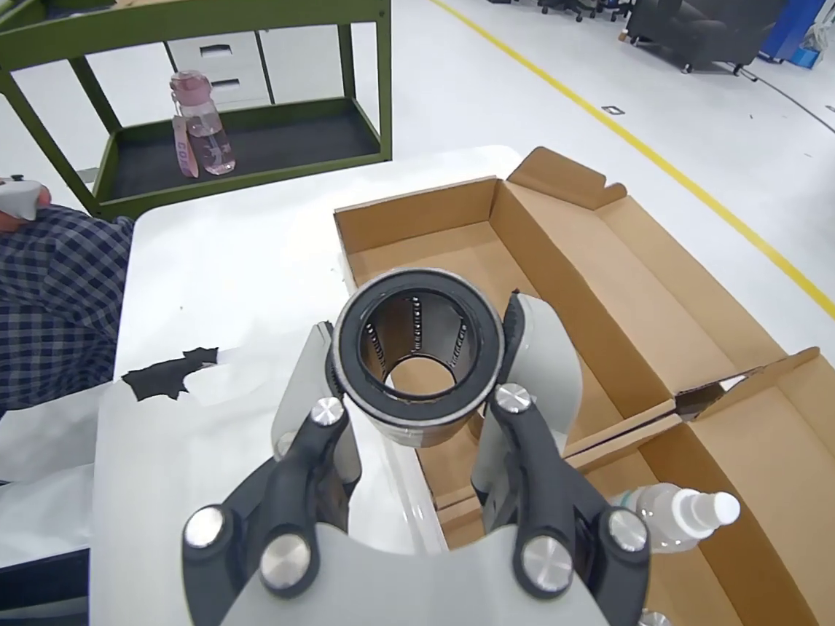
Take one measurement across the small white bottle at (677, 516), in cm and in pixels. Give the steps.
True size ≈ 4.0 cm
Edges: (671, 484), (685, 551)
Size in pixels = sqrt((685 - 671)^2 + (551 - 484)^2) = 68 px
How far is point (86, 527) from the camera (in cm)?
45.7
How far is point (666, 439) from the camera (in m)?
0.284
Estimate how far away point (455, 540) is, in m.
0.275
